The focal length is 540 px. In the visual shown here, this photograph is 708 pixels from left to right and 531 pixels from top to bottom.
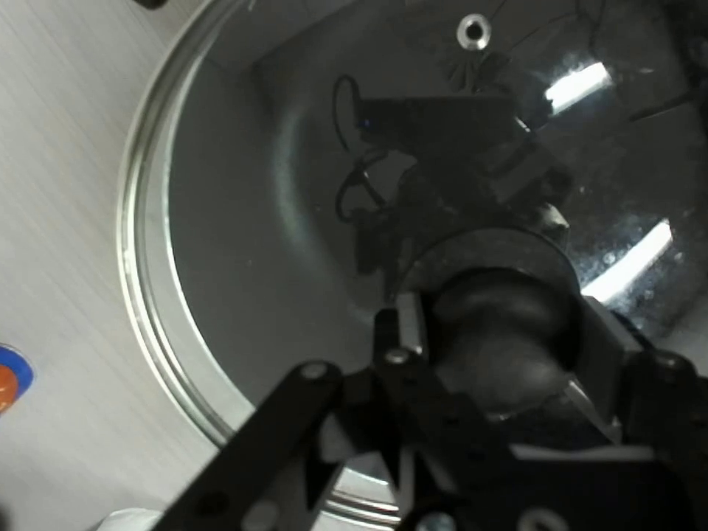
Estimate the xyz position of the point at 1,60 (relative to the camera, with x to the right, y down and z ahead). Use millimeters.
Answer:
(-188, -111, 308)

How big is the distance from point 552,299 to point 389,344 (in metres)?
0.049

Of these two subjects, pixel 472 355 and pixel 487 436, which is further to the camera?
pixel 472 355

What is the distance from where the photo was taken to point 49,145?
0.325 metres

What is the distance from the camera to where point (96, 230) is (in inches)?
13.58

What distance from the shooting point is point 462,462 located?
8.6 centimetres

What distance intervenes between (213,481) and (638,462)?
0.074 meters

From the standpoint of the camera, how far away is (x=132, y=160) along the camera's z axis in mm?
192

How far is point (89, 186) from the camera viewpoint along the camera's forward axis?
33.3cm

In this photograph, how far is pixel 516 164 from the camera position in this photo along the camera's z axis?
191mm

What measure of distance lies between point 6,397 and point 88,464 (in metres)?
0.097

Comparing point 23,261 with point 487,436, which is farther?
point 23,261

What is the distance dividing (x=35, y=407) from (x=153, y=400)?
92 millimetres

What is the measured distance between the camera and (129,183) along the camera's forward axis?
7.67 inches

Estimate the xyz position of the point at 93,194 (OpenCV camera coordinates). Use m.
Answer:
(-0.154, -0.042, 0.335)

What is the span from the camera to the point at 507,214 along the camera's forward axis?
191 mm

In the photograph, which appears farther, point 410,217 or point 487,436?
point 410,217
